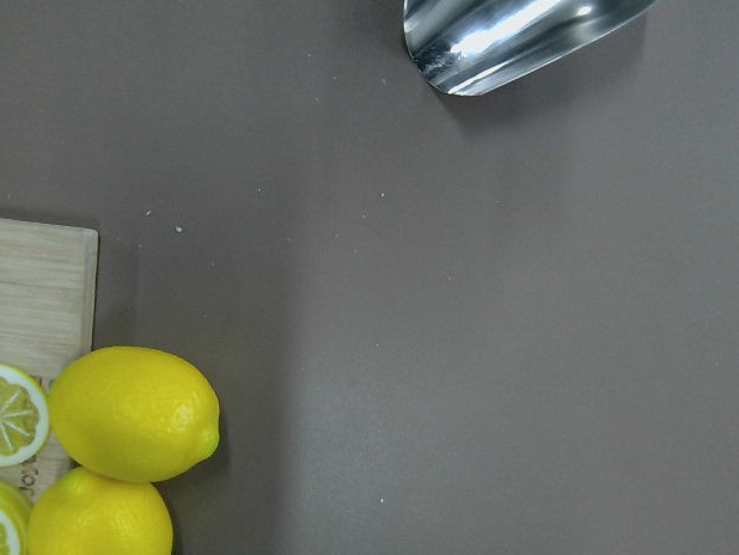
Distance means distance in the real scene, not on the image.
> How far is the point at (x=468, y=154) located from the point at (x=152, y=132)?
18.2 cm
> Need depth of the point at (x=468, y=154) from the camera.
31.8 cm
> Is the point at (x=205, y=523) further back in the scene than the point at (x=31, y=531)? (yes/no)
Yes
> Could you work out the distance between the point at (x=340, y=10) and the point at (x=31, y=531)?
32.5 cm
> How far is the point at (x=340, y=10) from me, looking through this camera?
31.2 cm
